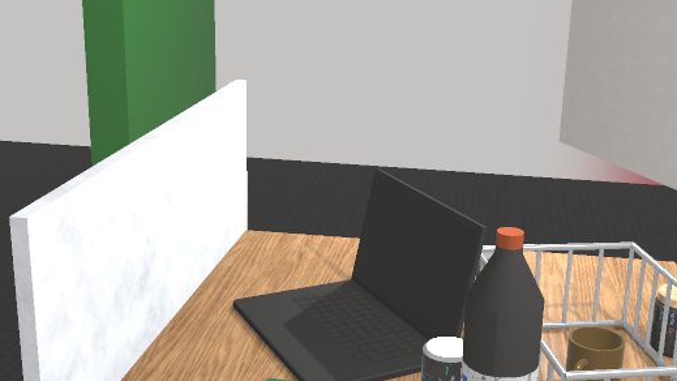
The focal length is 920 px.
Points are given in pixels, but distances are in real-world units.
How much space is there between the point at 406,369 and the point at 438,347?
191 millimetres

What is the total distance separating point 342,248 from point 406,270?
0.356 meters

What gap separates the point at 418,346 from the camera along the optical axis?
4.573ft

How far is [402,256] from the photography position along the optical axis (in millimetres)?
1501

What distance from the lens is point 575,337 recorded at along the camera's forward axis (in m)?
1.245

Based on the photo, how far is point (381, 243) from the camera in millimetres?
1563

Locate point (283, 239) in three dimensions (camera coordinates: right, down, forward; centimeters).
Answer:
(-11.0, 9.9, 187.2)

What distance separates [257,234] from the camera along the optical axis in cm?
189.9

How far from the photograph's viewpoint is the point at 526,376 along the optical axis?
101.2 cm

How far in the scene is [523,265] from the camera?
999 millimetres

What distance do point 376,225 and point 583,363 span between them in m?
0.506

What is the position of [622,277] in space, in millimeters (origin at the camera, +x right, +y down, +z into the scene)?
(535, 164, 1702)

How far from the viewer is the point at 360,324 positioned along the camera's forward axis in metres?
1.465

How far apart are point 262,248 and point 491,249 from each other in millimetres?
553

